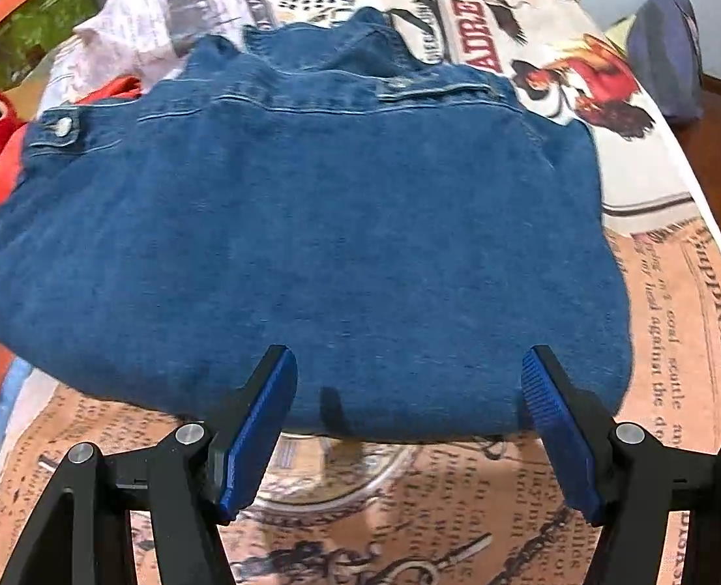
Question: Which object lies further away from the lens, the surface at <185, 451> or the surface at <321, 283>?
Answer: surface at <321, 283>

Question: As seen in the photo, which lies farther from the camera: the surface at <272, 516> or the surface at <242, 447>?
Answer: surface at <272, 516>

Question: Please tell me the depth of the surface at <328, 227> as seen from the camera. Measure in m. Leave out the unit.
Answer: 0.19

Question: Which is farther out, the surface at <203, 159> or the surface at <652, 440>?
Answer: surface at <203, 159>

Question: Judging from the image, how far is the surface at <328, 227> from the surface at <272, 516> (m)? Leave out the unit.
Answer: 0.13

